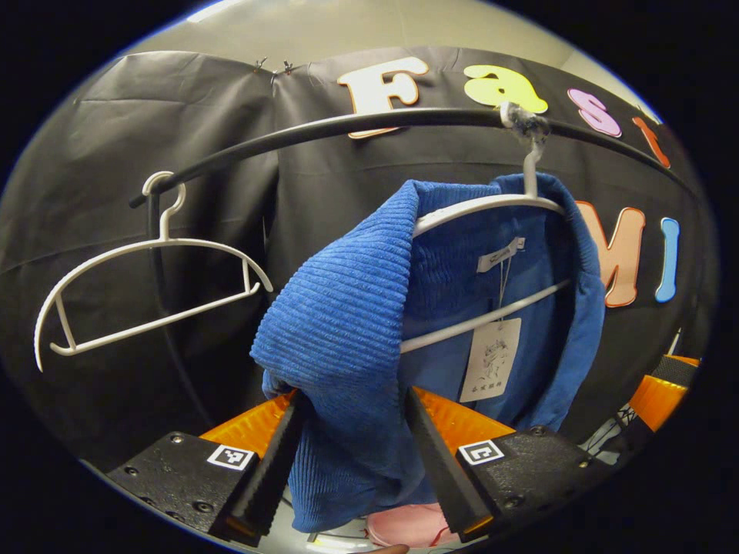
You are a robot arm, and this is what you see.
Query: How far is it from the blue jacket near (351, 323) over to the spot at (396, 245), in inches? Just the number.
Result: 1.6
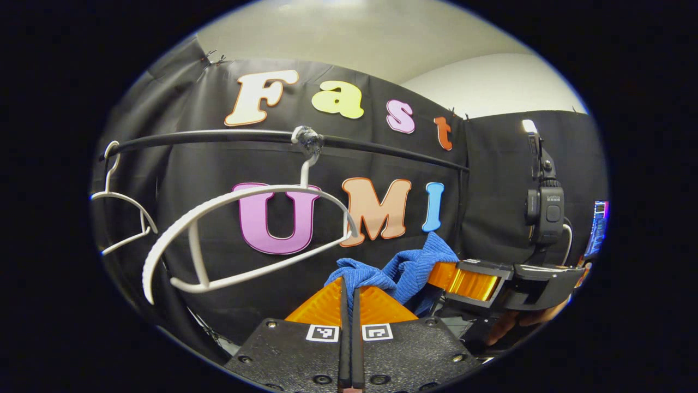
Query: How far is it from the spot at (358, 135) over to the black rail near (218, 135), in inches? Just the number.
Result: 23.2
